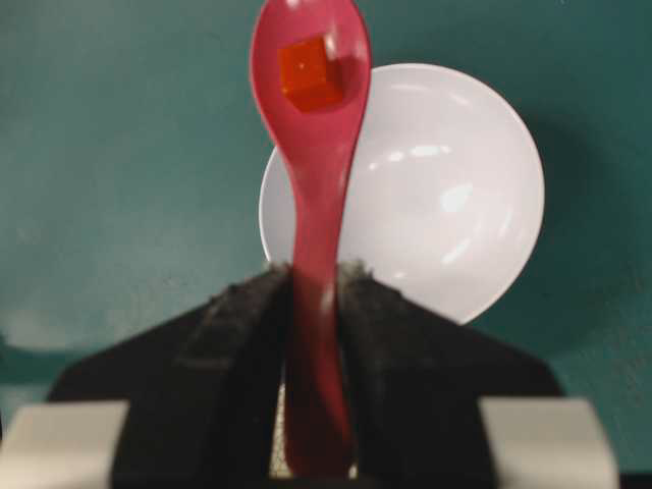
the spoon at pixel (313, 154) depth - 16.8 cm
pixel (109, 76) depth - 51.5 cm
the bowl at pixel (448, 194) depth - 39.5 cm
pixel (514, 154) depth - 34.6 cm
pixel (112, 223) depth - 48.2 cm
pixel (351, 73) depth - 16.8 cm
